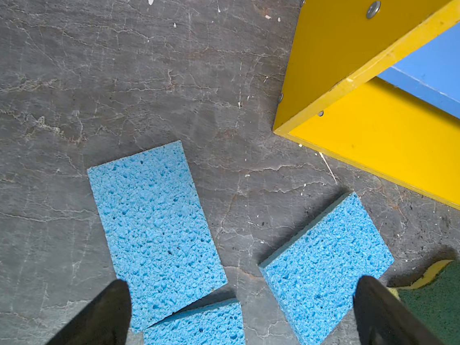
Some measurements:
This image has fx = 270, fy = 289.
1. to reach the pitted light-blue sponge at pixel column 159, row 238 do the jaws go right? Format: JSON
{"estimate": false}
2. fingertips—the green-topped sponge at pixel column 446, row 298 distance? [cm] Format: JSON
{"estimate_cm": 28.9}
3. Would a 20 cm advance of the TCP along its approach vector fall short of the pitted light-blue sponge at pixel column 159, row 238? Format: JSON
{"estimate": false}
